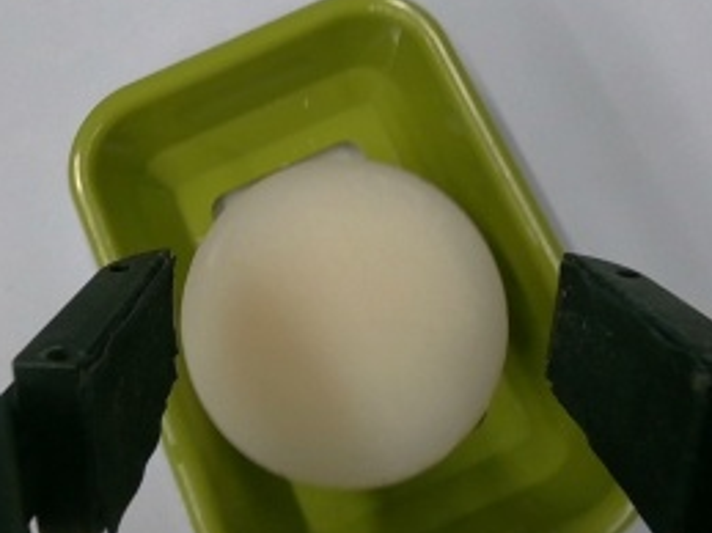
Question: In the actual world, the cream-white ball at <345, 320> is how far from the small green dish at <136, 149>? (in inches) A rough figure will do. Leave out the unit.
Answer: 3

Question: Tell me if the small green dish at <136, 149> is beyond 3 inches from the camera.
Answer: yes

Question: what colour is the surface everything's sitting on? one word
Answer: White

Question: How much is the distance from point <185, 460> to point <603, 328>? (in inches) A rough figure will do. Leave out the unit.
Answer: 3

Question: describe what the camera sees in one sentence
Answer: A smooth cream-white ball sits in or over a green rectangular dish with rounded corners on a pale surface, with a black gripper jaw on either side.

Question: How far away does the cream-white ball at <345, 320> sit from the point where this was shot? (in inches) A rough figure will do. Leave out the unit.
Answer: 4

